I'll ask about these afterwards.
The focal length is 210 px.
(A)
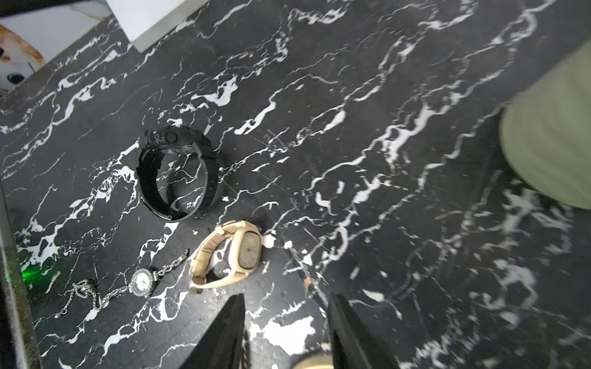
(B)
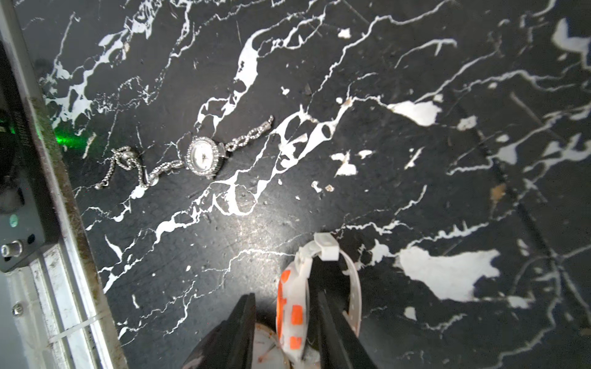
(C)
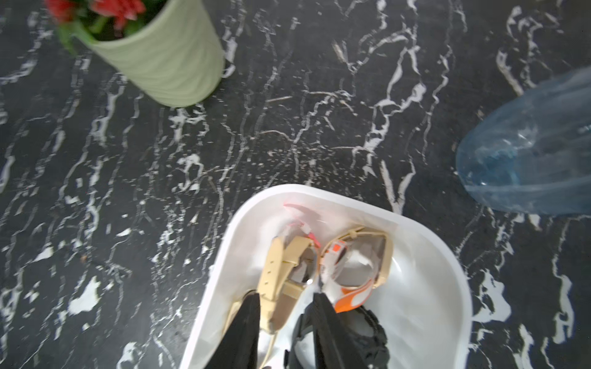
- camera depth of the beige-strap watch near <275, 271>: 14.8 centimetres.
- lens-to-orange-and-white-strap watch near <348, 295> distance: 16.0 centimetres.
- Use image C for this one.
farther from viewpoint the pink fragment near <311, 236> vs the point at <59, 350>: The point at <59, 350>.
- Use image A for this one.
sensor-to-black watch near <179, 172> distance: 22.2 centimetres.
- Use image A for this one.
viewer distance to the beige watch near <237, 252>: 15.7 centimetres.
